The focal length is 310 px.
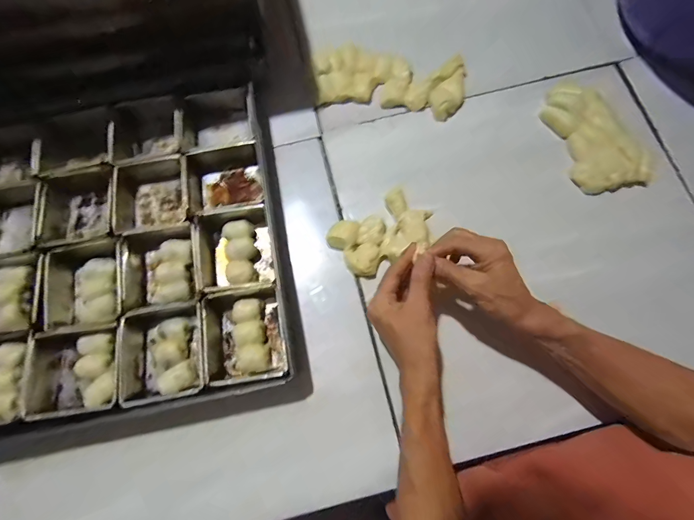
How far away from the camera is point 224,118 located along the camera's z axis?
1.690 feet

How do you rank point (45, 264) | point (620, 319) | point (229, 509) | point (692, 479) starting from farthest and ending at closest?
point (620, 319), point (45, 264), point (229, 509), point (692, 479)

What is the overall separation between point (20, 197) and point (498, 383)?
774 millimetres

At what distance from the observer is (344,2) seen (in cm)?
58.9

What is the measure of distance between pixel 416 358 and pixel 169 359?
0.301 m

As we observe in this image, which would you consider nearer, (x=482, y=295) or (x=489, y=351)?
(x=482, y=295)

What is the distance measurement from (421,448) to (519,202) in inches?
18.02

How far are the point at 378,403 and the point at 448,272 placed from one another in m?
0.216

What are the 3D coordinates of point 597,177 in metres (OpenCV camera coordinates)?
(0.350, -0.115, 0.439)

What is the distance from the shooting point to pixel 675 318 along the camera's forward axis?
1.503 ft

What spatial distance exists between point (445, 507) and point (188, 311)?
0.366 metres

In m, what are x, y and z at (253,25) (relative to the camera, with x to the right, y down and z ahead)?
(-0.130, -0.326, 0.437)

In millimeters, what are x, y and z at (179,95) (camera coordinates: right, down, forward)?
(-256, -253, 483)

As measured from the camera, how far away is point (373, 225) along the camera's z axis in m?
0.435

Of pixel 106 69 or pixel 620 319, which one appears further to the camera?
pixel 620 319

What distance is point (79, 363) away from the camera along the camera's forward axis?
39.3 cm

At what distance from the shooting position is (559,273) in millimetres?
563

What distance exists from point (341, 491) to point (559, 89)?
63.1 centimetres

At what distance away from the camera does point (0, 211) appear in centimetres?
47.8

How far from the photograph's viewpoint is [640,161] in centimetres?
45.6

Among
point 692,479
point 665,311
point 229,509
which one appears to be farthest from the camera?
point 665,311

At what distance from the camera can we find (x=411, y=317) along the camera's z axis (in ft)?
1.072
